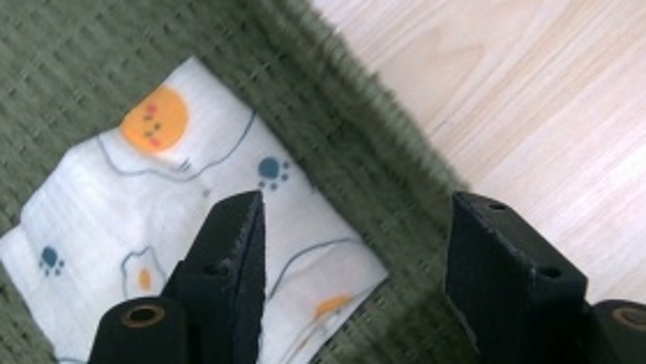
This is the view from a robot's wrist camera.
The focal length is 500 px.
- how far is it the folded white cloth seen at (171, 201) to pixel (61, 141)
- That's roughly 3.0in.
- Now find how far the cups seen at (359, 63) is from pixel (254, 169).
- I don't see the cups anywhere in the frame.
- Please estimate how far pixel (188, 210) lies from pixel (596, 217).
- Close to 7.8in.
